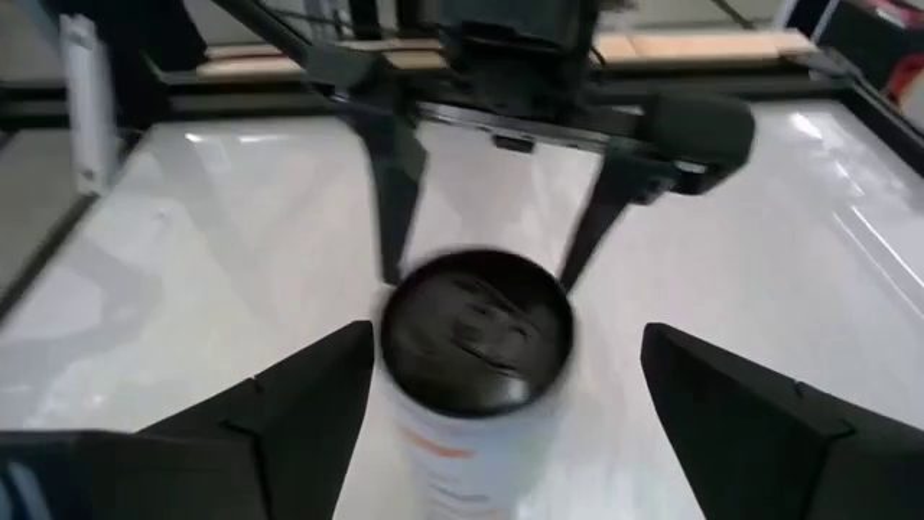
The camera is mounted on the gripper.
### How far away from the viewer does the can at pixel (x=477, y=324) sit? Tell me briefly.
Somewhere near 12.5 centimetres.

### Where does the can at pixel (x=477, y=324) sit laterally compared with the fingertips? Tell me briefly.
It's 0.8 centimetres left.

